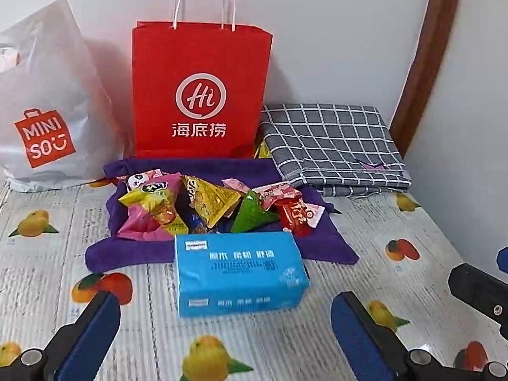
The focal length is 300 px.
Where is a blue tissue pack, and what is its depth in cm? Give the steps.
Location: (224, 272)
Opposite edges: (175, 276), (305, 269)
Apparent size = sqrt((305 - 175)**2 + (276 - 269)**2) = 130 px
Real size ~ 15.2 cm
Depth = focal length * real size / apparent size = 300 * 15.2 / 130 = 35.1 cm
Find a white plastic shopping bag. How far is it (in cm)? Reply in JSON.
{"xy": [32, 94], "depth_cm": 35.5}
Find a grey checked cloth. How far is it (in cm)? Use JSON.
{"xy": [339, 149], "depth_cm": 60.9}
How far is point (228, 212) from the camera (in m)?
0.457
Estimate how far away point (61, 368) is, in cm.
6.5
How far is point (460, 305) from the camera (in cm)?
37.8
